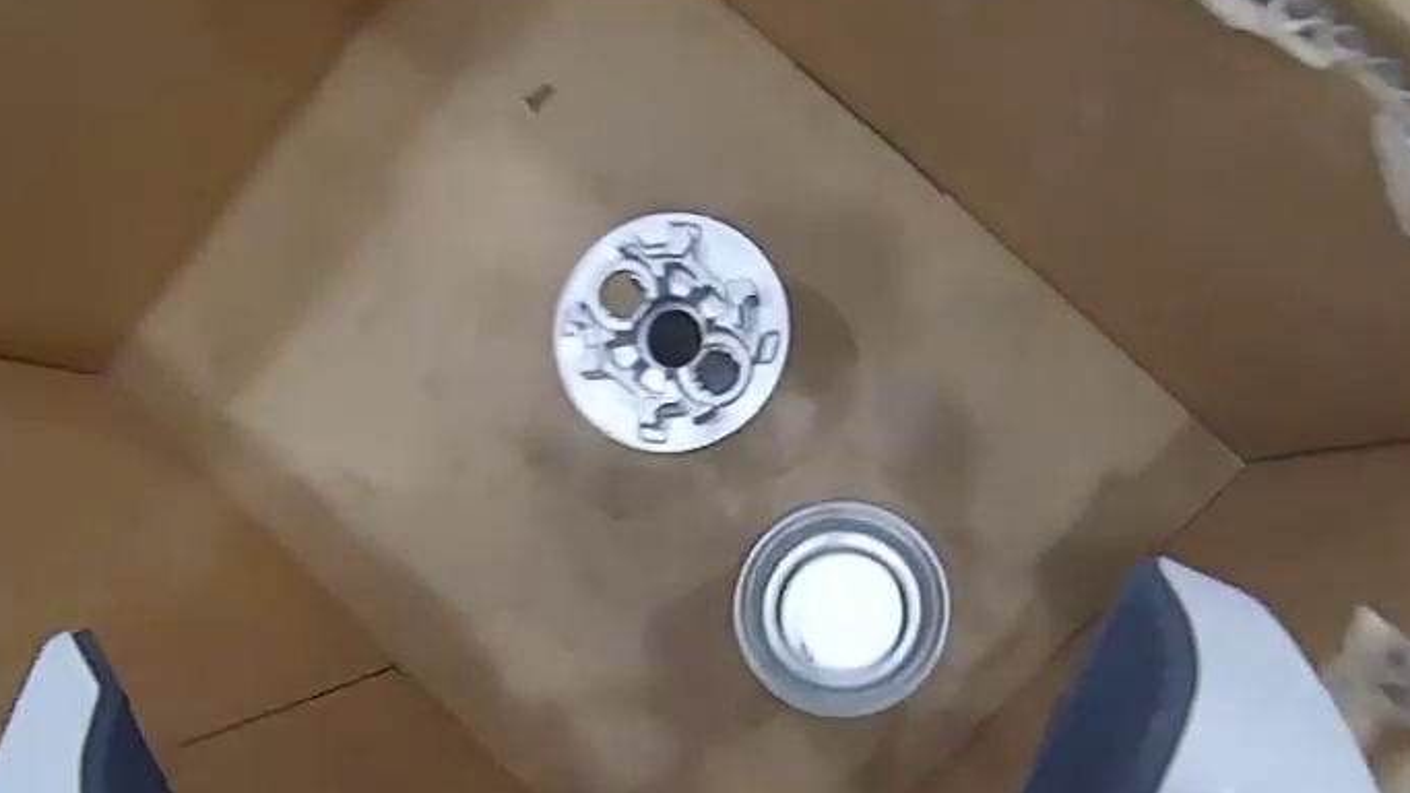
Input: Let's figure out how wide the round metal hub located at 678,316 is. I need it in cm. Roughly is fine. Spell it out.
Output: Six centimetres
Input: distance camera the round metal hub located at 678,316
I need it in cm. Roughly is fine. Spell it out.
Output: Twenty-five centimetres
